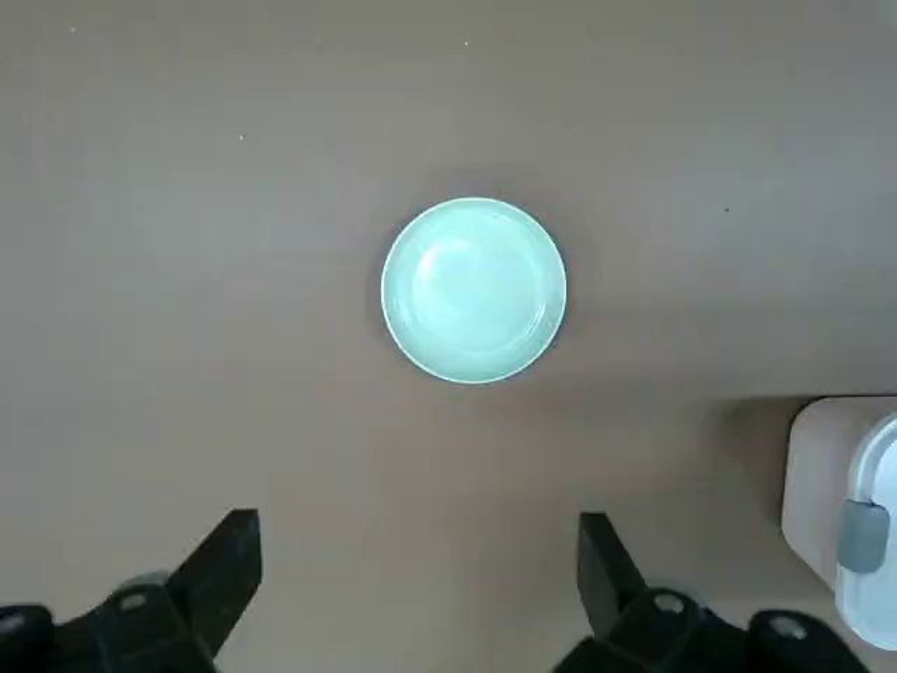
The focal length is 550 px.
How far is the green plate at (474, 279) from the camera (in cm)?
59.5
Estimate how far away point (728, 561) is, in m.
0.661
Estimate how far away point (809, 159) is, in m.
0.594
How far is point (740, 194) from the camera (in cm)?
59.8
